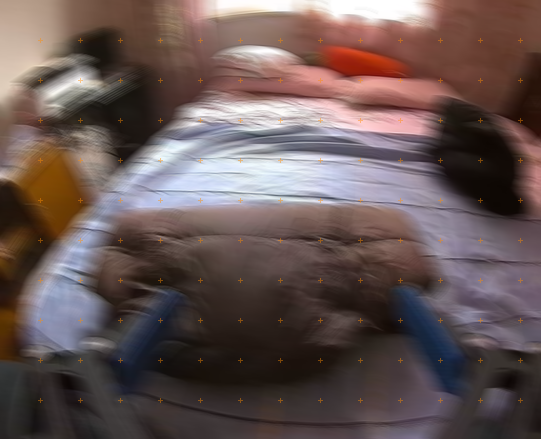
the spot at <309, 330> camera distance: 33.3 centimeters.
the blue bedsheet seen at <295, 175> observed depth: 79.1 centimeters.
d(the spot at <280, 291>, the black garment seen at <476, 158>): 73.2 centimeters.
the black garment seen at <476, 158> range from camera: 60.1 centimeters.
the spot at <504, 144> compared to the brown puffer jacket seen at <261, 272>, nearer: The brown puffer jacket seen at <261, 272>.
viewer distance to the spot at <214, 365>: 32.5 centimeters.
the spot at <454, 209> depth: 63.3 centimeters.
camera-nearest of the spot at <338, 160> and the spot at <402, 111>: The spot at <338, 160>.
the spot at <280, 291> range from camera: 36.2 centimeters.
